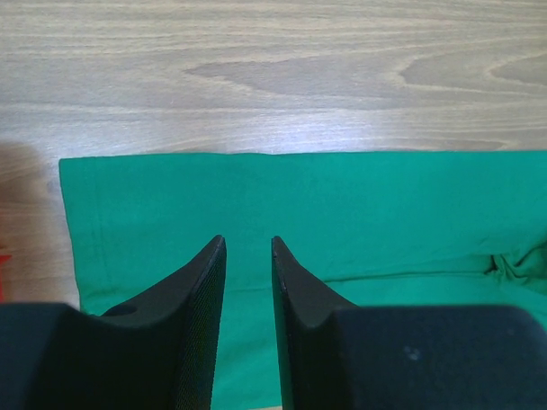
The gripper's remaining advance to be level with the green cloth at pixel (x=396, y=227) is 4.1 inches.
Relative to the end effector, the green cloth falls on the right.
